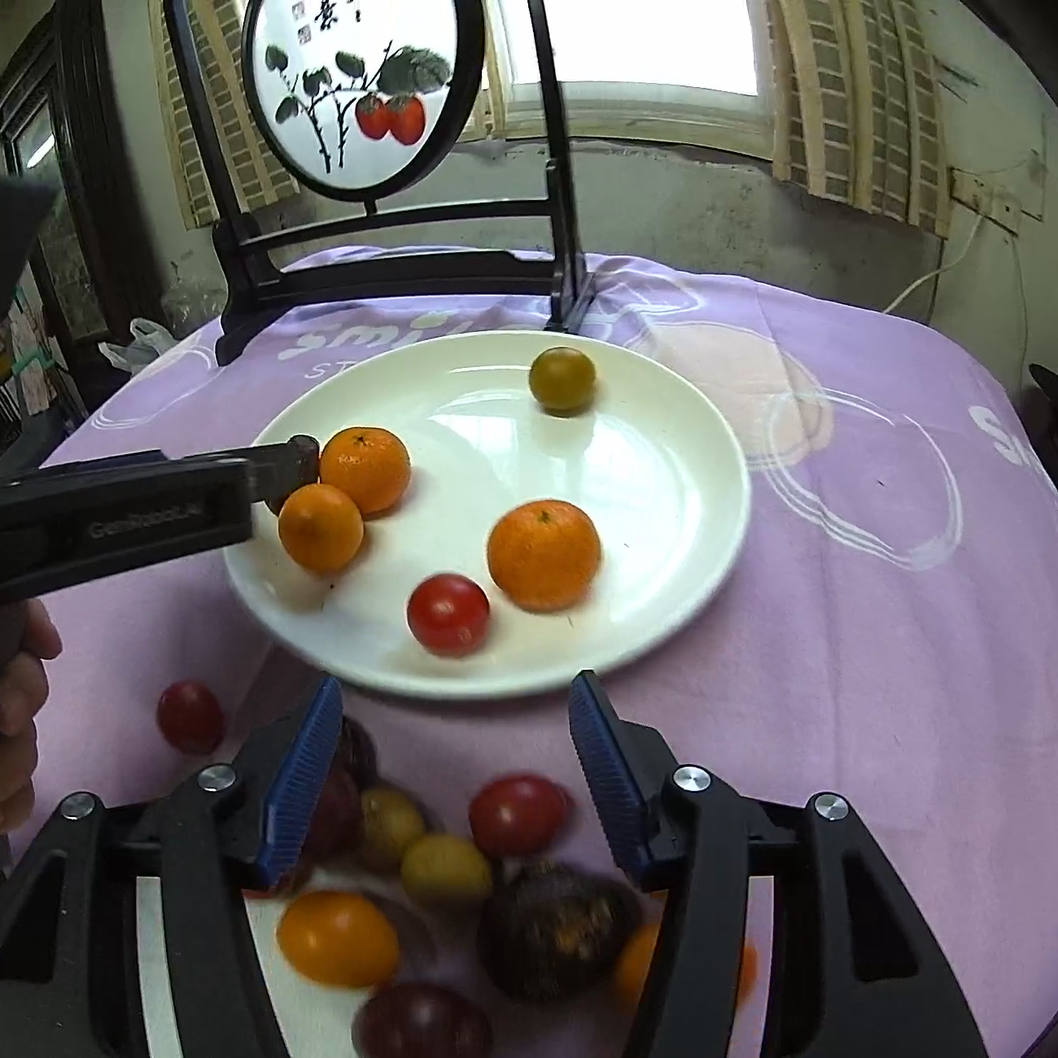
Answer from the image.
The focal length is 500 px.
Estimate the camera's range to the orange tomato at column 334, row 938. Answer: 109 mm
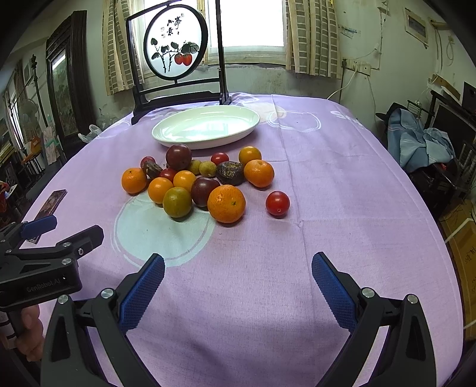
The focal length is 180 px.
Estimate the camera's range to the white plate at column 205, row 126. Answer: 434 mm
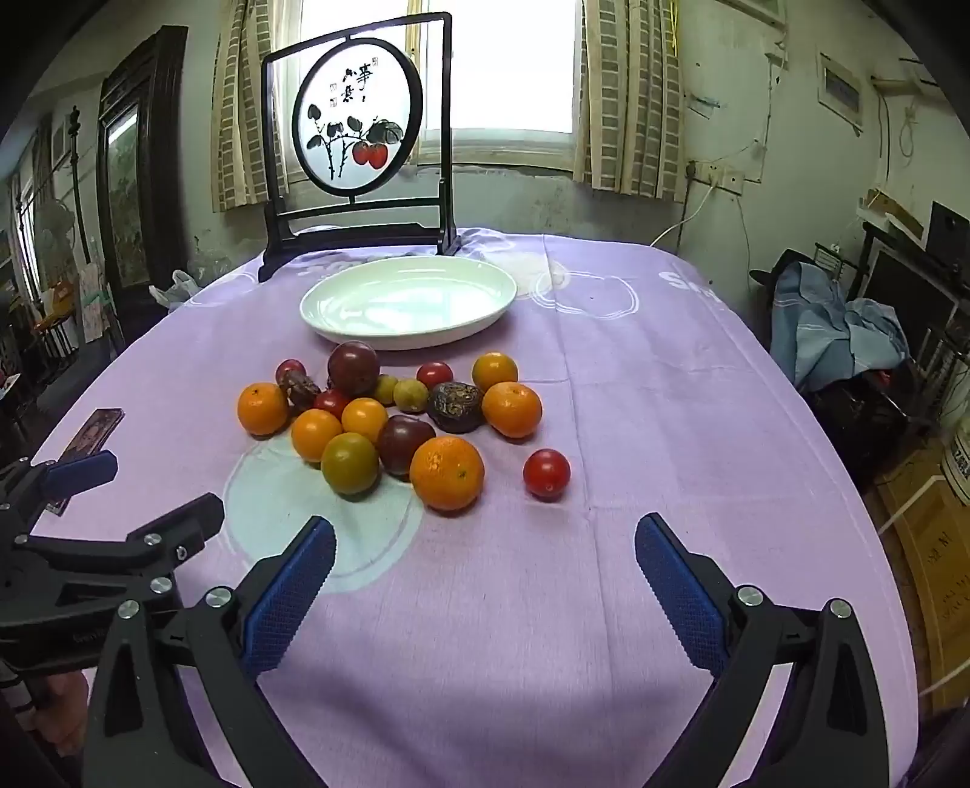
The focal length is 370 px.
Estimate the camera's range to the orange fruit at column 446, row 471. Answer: 197 mm
